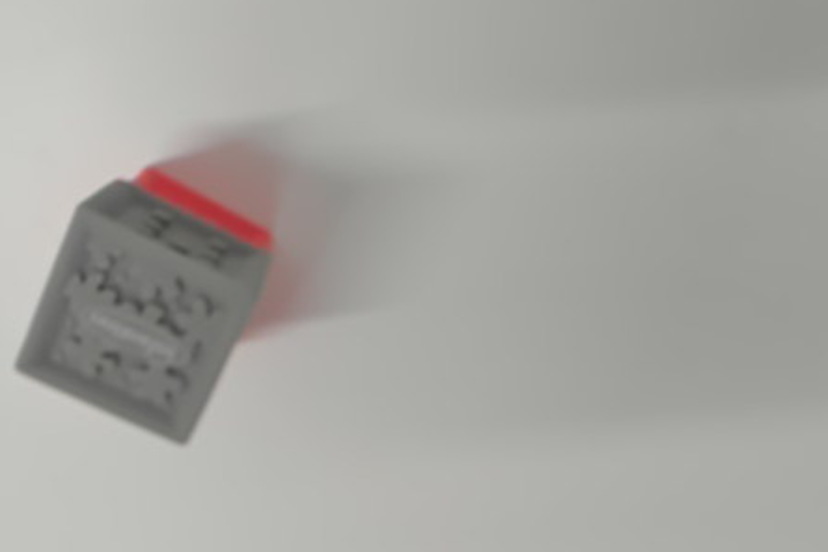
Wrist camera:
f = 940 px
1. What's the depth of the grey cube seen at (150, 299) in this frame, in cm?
around 28 cm
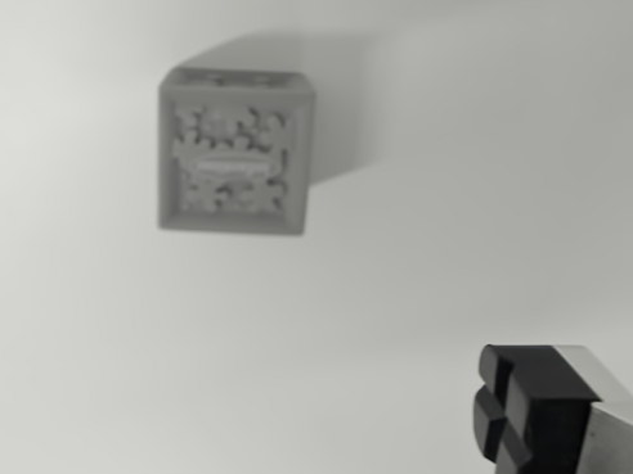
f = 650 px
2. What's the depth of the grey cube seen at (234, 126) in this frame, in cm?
around 23 cm
